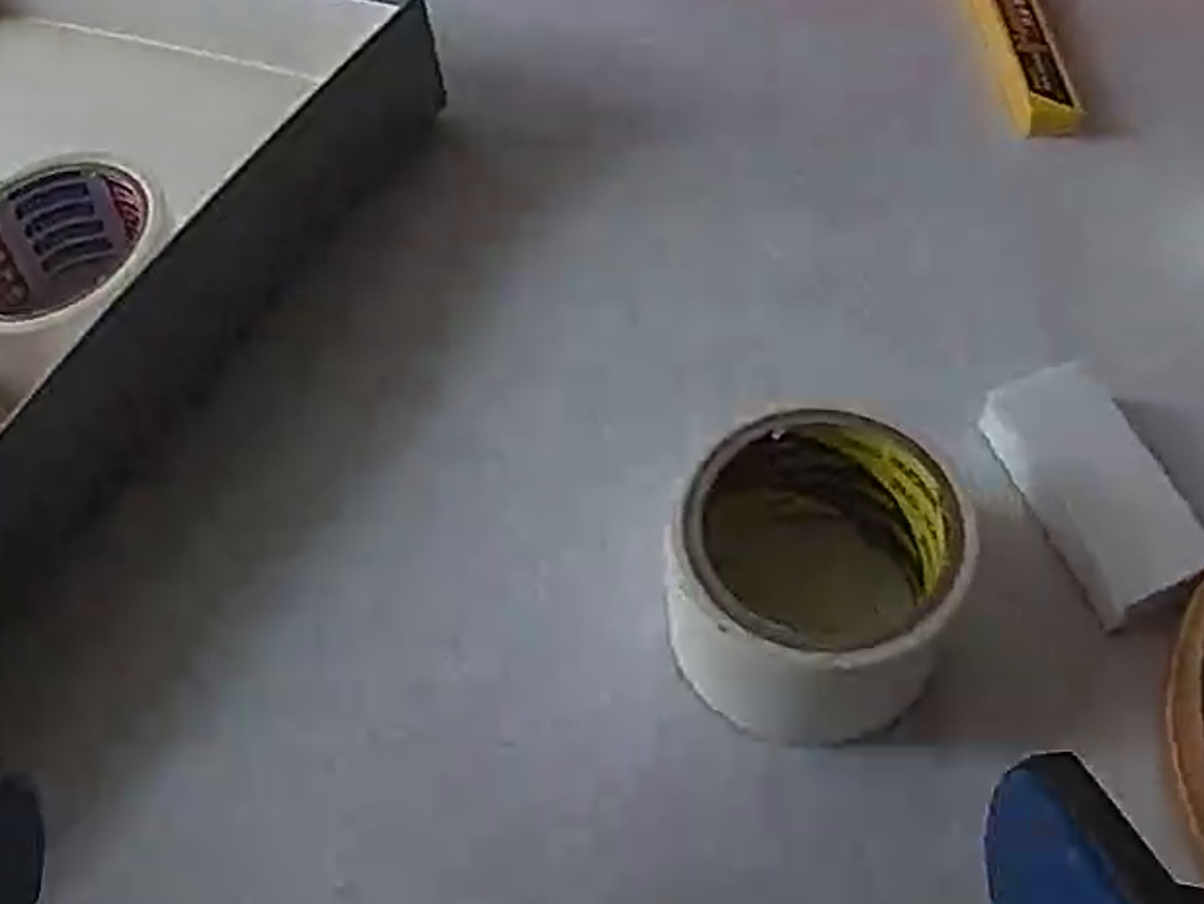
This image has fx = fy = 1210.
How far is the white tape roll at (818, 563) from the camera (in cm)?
19.1
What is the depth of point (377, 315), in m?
0.251
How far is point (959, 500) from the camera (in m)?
0.174
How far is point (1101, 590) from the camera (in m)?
0.183
